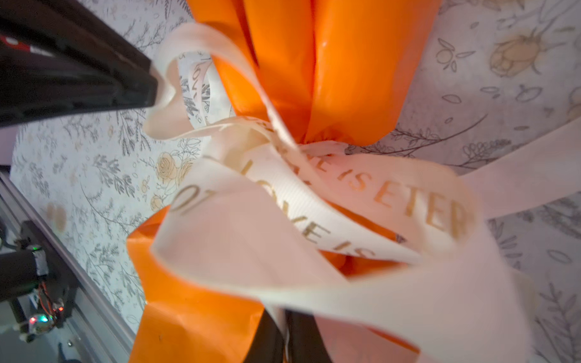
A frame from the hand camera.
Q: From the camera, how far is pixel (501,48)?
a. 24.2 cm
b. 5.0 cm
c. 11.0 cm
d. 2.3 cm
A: c
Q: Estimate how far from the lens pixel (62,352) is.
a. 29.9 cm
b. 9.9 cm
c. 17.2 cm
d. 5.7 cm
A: a
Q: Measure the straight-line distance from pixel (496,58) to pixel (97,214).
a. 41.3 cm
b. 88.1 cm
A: a
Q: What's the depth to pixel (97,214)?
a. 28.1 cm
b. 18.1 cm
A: a
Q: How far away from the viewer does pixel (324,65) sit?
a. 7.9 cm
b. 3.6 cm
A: a
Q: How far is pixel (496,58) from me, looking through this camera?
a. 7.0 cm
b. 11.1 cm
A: b
